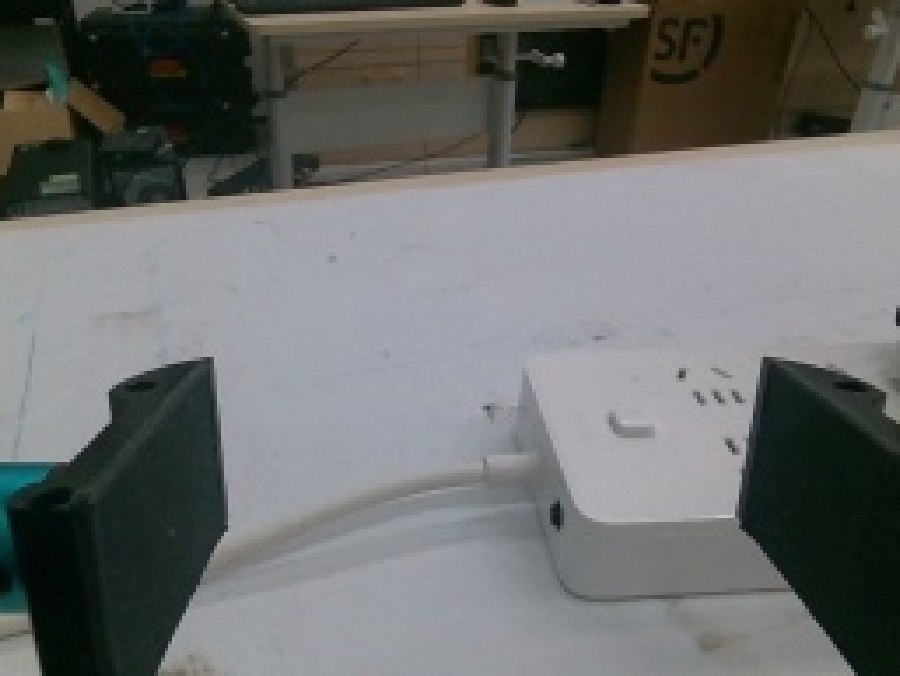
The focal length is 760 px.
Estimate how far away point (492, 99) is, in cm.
197.0
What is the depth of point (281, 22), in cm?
132.9
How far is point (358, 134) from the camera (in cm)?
192.9
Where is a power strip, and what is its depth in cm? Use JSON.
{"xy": [635, 415], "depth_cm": 23.4}
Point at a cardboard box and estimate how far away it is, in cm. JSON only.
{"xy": [698, 61], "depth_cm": 245.8}
